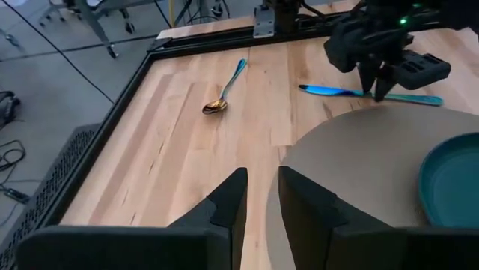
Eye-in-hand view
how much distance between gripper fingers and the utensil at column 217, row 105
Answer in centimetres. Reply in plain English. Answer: The utensil at column 217, row 105 sits 37 centimetres from the gripper's fingertips.
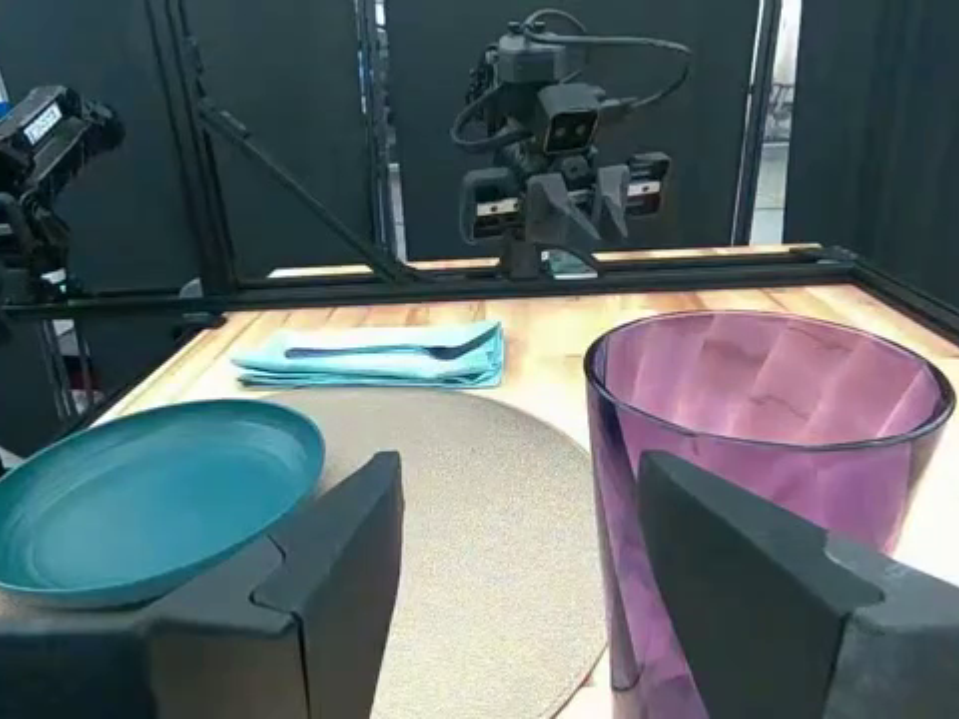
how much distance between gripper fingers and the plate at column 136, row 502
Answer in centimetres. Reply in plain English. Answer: The plate at column 136, row 502 sits 37 centimetres from the gripper's fingertips.
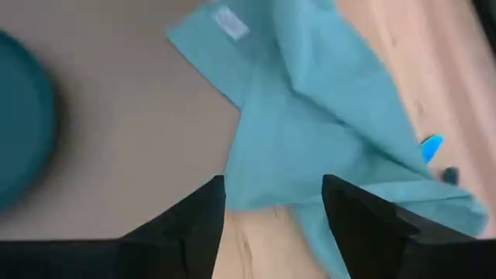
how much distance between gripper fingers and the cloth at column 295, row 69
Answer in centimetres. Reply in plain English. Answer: The cloth at column 295, row 69 sits 18 centimetres from the gripper's fingertips.
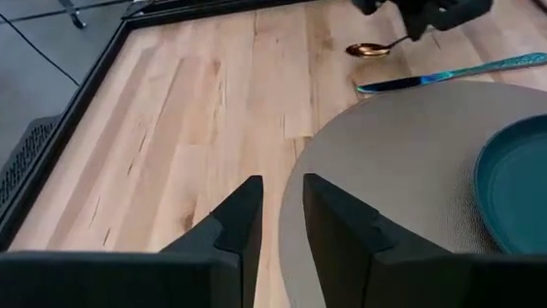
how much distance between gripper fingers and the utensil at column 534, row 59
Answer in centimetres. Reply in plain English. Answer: The utensil at column 534, row 59 sits 45 centimetres from the gripper's fingertips.
